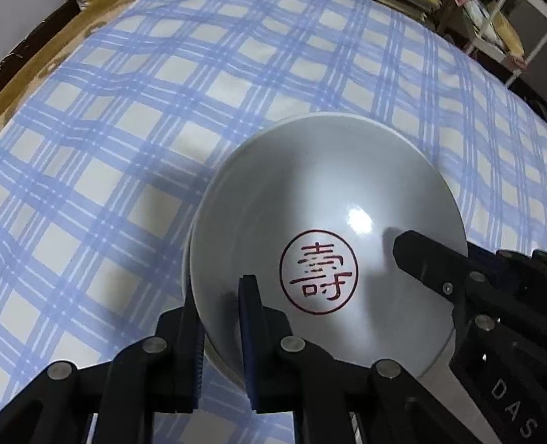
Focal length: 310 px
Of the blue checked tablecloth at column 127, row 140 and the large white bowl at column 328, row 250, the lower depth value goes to the large white bowl.
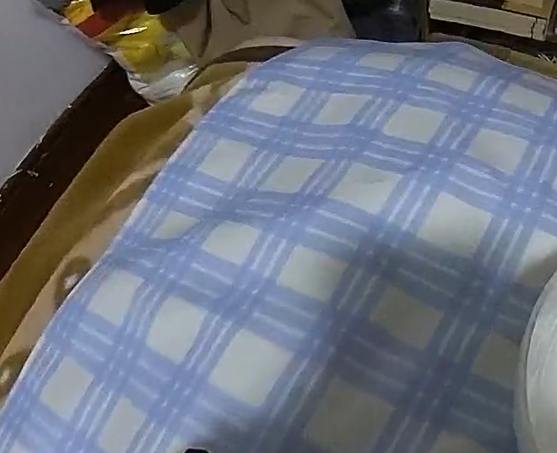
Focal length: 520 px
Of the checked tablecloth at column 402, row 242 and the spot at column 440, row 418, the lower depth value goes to the spot at column 440, row 418.
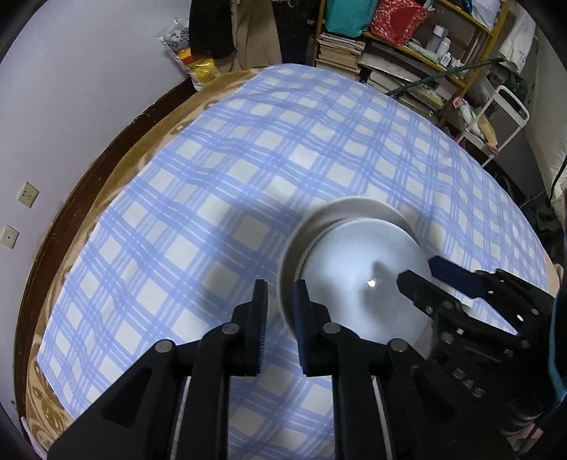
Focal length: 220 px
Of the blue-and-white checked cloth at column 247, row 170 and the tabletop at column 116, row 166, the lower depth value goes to the blue-and-white checked cloth.
